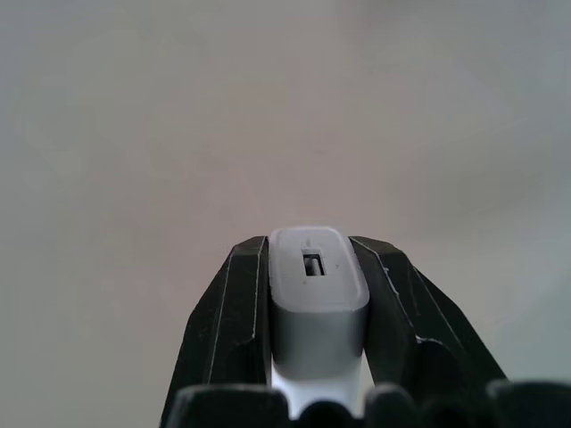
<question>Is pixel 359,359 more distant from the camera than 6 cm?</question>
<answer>Yes.</answer>
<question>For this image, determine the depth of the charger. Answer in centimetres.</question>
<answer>8.0 cm.</answer>
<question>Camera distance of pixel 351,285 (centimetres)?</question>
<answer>7.9 cm.</answer>
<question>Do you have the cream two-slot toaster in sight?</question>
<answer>No.</answer>
